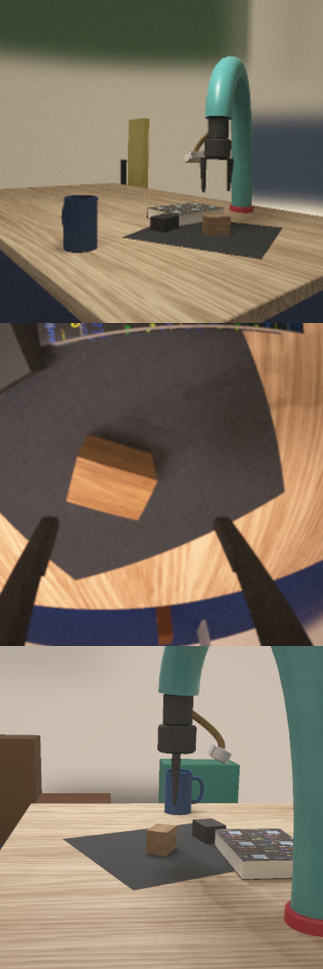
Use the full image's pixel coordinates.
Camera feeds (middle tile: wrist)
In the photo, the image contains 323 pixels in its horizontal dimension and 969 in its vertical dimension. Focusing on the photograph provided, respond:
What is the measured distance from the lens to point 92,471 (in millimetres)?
155

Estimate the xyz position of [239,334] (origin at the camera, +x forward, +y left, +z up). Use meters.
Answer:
(0.154, -0.075, 0.128)

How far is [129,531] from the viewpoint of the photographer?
0.848ft

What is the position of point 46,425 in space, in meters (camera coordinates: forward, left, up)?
(0.174, 0.103, 0.052)

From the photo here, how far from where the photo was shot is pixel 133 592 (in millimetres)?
345

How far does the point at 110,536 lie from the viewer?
261 millimetres

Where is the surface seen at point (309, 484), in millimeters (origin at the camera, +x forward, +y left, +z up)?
(270, -215, -8)

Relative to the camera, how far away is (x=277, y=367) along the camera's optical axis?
0.175 metres

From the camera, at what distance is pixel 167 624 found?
1.861 m

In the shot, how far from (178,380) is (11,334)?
0.453 feet

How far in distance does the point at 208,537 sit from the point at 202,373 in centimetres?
20.4

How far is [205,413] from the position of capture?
19.1cm

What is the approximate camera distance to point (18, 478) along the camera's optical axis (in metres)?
0.199

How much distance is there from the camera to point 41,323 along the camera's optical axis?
0.330 ft

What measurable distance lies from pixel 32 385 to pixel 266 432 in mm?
233

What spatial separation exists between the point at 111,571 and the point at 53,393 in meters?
0.252
